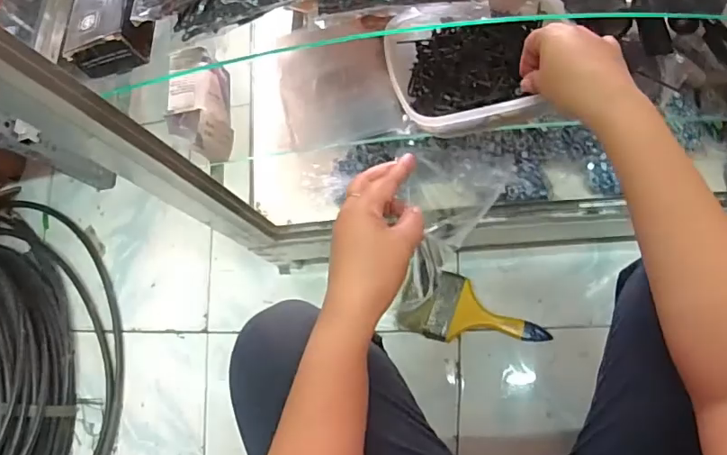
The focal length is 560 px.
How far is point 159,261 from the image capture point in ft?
3.146

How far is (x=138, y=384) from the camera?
0.901 meters

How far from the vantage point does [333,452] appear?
0.360 meters

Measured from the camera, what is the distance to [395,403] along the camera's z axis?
45.2 cm

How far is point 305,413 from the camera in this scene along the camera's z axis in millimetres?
370

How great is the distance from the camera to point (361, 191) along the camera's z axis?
42.9cm

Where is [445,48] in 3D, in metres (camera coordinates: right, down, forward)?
(0.082, -0.173, 0.515)

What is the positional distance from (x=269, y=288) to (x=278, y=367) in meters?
0.434

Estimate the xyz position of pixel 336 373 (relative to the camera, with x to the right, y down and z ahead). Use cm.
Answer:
(-1.8, 10.0, 37.1)

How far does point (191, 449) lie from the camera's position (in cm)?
84.1

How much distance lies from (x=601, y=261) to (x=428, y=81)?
0.438 meters

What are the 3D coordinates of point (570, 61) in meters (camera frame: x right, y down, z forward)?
(0.152, -0.122, 0.372)

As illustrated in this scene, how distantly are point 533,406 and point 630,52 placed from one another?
1.641ft

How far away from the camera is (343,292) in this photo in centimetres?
38.4

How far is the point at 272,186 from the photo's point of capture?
0.763 m
